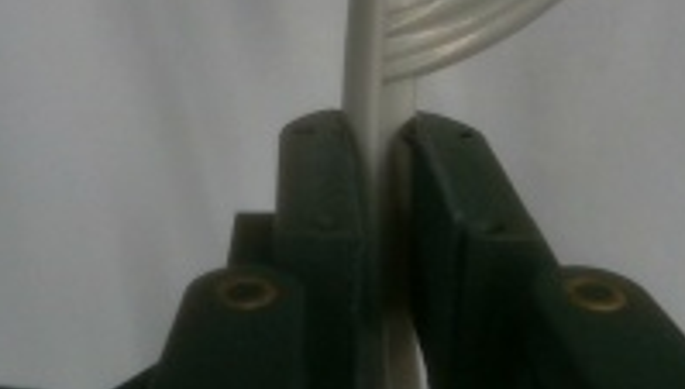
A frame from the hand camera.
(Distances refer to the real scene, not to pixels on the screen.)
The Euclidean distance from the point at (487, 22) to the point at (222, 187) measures 0.110 metres.
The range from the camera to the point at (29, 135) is 0.181 metres.
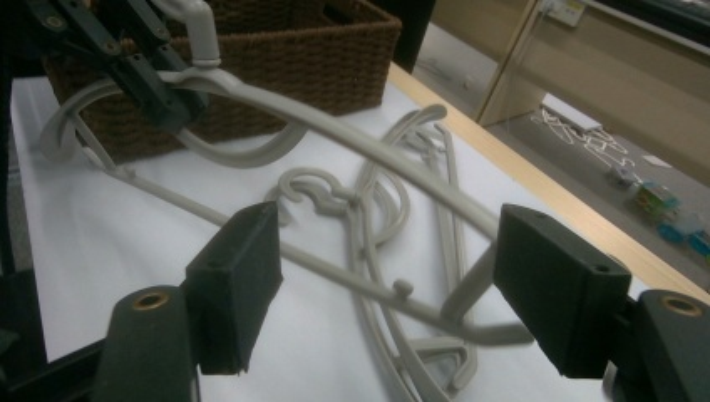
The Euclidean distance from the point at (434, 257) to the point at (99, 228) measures 0.306 metres.
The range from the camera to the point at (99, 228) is 0.314 metres.
